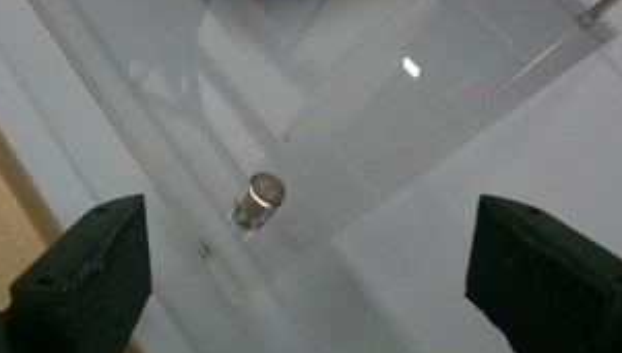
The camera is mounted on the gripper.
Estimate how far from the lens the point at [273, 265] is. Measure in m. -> 0.159 m
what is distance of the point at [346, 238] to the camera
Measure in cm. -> 17.3 cm
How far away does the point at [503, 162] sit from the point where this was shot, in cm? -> 20.9 cm
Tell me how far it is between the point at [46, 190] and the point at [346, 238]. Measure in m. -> 0.106 m
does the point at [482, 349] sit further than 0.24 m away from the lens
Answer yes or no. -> no
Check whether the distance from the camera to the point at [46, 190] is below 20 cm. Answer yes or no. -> yes
